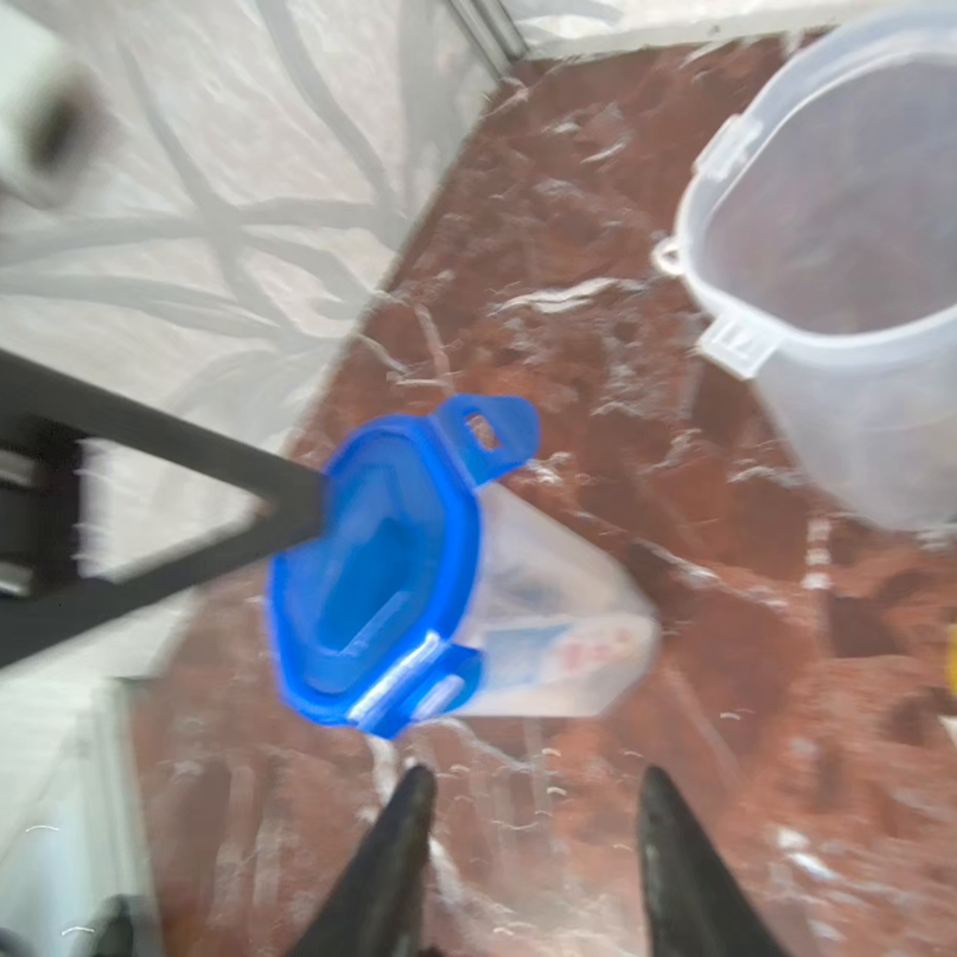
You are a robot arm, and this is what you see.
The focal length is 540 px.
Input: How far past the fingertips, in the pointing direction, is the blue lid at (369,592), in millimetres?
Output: 59
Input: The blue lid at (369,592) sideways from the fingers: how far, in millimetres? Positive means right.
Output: -46
